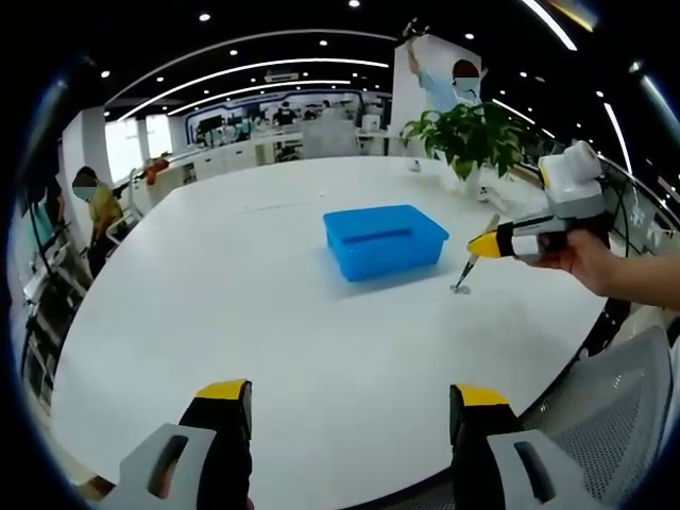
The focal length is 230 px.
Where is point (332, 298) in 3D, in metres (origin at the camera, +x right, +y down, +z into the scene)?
(-0.026, 0.031, 0.286)

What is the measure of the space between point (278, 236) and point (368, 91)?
5451mm

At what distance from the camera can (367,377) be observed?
0.203 m

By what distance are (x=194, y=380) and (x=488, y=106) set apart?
0.872 meters

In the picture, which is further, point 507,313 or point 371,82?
point 371,82

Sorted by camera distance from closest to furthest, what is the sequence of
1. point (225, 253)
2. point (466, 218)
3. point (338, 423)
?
1. point (338, 423)
2. point (225, 253)
3. point (466, 218)

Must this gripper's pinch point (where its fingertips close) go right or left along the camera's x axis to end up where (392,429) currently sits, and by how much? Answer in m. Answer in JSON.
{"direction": "right", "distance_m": 0.032}

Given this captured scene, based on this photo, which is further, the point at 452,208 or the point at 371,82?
the point at 371,82

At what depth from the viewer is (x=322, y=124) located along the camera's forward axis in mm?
1387

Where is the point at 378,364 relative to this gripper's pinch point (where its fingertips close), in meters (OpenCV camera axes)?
(0.023, 0.034, 0.098)

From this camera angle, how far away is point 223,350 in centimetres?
21.7

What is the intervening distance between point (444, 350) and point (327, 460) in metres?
0.166

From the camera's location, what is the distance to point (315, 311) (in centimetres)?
26.7

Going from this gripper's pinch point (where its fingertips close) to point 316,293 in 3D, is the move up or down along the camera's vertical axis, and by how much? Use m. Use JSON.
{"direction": "up", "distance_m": 0.032}

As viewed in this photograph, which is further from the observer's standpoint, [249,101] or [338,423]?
[249,101]

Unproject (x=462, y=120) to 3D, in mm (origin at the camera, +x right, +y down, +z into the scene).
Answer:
(320, -443, 481)

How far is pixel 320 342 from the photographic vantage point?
23.3 cm

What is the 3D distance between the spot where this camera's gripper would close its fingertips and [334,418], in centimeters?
9.1

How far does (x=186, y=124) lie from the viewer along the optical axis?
3.234 meters

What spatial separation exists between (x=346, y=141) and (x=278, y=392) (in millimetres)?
1731

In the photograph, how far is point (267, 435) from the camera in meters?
0.151

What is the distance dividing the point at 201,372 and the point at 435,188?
74.6cm

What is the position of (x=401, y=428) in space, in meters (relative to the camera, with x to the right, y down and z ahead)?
(0.043, 0.137, 0.161)

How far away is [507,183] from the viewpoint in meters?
0.921

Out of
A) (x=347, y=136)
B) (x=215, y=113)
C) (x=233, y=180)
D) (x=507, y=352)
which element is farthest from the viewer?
(x=215, y=113)

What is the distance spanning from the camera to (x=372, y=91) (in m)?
3.934

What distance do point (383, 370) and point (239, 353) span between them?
15.6 centimetres
